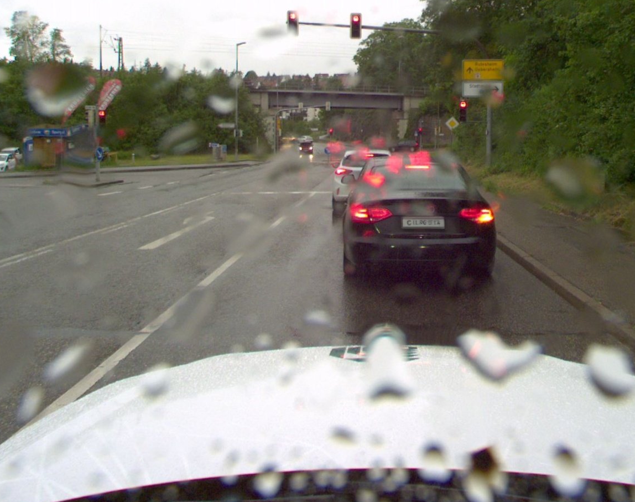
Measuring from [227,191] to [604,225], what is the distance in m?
12.6

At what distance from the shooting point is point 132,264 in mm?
7360

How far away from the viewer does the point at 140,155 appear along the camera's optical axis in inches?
2293

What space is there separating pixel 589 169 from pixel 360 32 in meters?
11.1

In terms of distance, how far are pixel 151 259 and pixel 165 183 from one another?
17.2 metres

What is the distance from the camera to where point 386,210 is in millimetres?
5656

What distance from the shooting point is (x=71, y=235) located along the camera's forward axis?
10.1 m

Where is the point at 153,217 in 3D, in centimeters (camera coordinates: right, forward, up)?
(-350, 1212, 79)

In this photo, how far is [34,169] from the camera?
35426 mm

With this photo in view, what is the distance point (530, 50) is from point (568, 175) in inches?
324

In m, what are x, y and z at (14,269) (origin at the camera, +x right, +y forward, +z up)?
(-3.74, 7.27, -0.15)

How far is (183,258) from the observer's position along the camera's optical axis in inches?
301

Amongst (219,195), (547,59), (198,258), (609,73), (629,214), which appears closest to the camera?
(198,258)

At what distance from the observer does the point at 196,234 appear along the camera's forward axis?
962 centimetres

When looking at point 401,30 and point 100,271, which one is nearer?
point 100,271

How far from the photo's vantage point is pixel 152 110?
6143cm

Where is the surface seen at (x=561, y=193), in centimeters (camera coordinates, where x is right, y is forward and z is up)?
(598, 1257, 136)

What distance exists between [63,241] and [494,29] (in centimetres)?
2720

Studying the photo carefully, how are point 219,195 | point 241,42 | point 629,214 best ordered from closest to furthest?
point 629,214
point 219,195
point 241,42

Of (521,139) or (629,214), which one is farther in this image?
(521,139)

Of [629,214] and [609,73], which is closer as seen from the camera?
[629,214]

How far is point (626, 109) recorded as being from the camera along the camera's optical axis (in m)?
10.1

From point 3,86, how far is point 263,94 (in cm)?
3091
